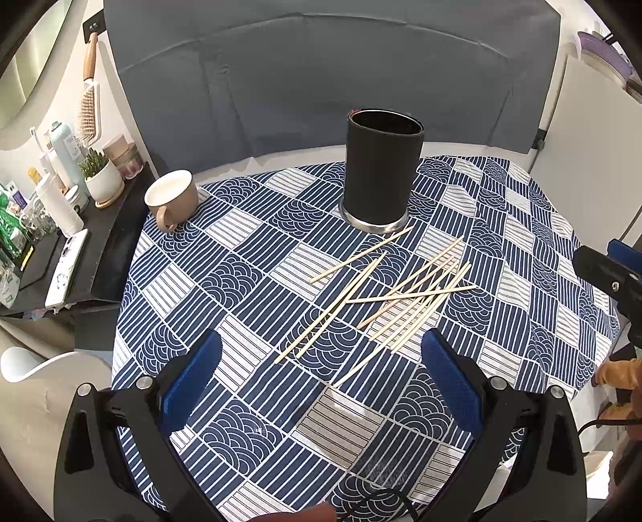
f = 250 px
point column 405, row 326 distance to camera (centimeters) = 28.5
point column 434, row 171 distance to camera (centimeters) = 48.4
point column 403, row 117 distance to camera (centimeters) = 30.4
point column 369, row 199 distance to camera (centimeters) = 33.9
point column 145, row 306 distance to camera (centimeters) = 30.2
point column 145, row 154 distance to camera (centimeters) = 42.4
